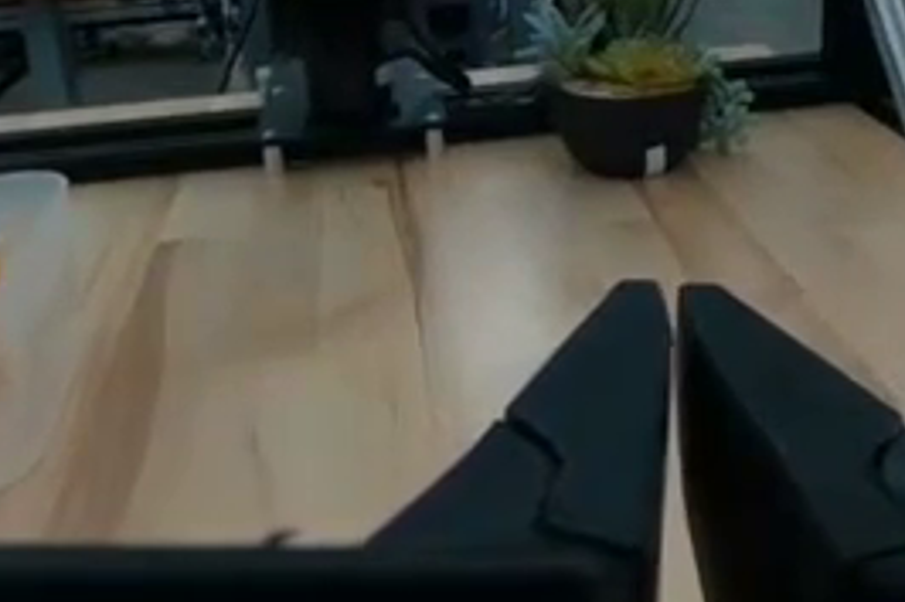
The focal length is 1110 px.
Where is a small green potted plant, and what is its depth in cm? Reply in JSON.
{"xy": [651, 103], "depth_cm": 65.5}
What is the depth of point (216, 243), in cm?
61.5
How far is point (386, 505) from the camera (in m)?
0.394
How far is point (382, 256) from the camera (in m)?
0.586
